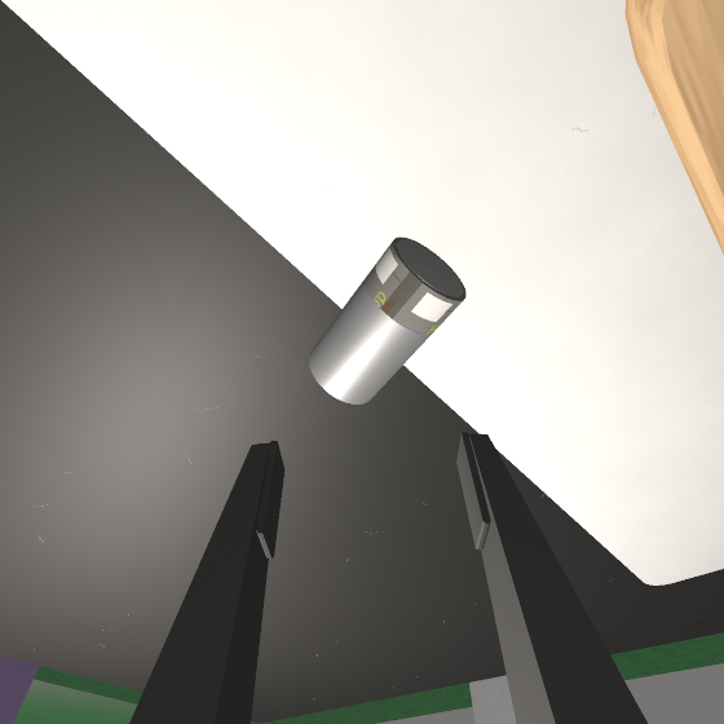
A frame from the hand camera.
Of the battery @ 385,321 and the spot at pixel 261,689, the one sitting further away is the spot at pixel 261,689.
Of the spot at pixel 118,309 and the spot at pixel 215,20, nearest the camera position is the spot at pixel 215,20.
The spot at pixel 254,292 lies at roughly 187 millimeters from the camera.
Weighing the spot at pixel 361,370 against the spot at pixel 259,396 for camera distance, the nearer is the spot at pixel 361,370.
